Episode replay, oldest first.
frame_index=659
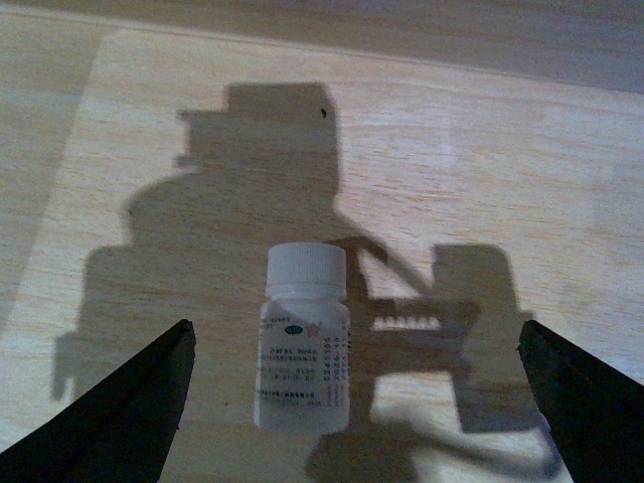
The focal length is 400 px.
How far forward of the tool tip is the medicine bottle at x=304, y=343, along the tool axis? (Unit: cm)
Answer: About 1.1 centimetres.
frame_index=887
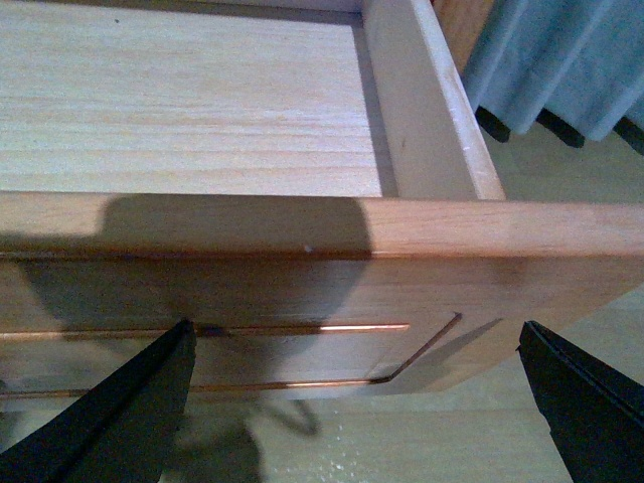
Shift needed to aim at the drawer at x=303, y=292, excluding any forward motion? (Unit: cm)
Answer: Slide 1.2 centimetres to the left and 1.7 centimetres up.
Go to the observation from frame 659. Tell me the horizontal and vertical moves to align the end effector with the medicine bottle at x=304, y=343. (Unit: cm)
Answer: 1.3 centimetres to the left and 1.3 centimetres down, roughly.
